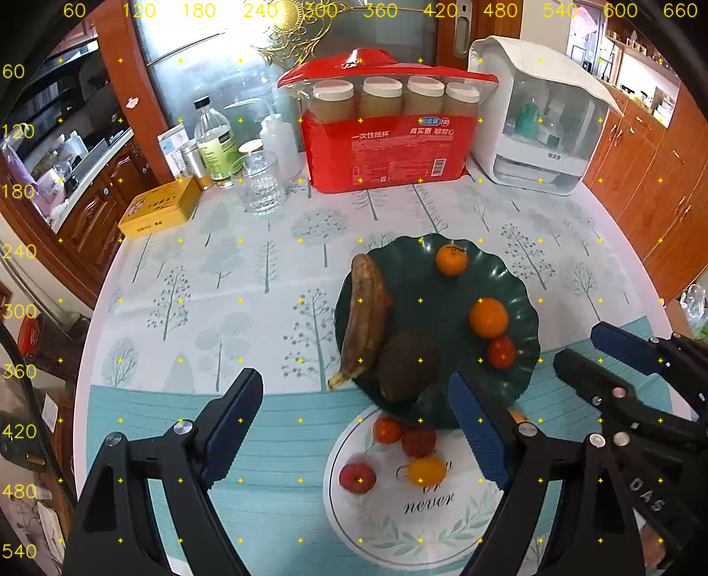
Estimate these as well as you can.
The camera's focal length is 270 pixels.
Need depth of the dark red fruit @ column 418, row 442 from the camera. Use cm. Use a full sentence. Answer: From the viewpoint of this photo, the dark red fruit @ column 418, row 442 is 22.2 centimetres away.
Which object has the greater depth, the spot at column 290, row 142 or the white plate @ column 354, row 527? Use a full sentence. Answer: Of the pair the spot at column 290, row 142 and the white plate @ column 354, row 527, the one farther out is the spot at column 290, row 142.
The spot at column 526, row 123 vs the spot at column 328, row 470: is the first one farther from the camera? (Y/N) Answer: Y
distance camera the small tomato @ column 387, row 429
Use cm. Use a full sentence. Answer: The small tomato @ column 387, row 429 lies at roughly 23.3 centimetres from the camera.
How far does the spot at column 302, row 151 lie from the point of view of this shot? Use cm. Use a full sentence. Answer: The spot at column 302, row 151 lies at roughly 51.8 centimetres from the camera.
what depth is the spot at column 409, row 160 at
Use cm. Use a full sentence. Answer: The spot at column 409, row 160 lies at roughly 39.4 centimetres from the camera.
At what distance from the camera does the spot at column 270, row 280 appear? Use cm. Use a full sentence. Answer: From the viewpoint of this photo, the spot at column 270, row 280 is 35.5 centimetres away.
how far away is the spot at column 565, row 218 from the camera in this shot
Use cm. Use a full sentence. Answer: The spot at column 565, row 218 sits 40.2 centimetres from the camera.
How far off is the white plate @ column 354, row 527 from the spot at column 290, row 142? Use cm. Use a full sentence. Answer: As the crow flies, the spot at column 290, row 142 to the white plate @ column 354, row 527 is 56.6 centimetres.
